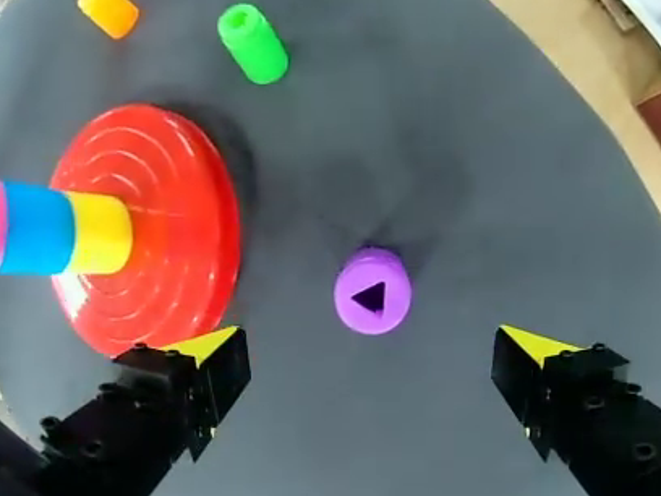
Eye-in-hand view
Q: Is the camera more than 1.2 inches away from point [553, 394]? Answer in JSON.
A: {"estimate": true}
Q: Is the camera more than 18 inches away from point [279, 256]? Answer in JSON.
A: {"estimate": false}
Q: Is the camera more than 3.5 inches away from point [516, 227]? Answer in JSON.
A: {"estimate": true}
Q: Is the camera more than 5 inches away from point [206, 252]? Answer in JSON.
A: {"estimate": true}
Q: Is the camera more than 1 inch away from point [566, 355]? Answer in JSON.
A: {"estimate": true}
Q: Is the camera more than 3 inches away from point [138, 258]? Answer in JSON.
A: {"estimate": true}
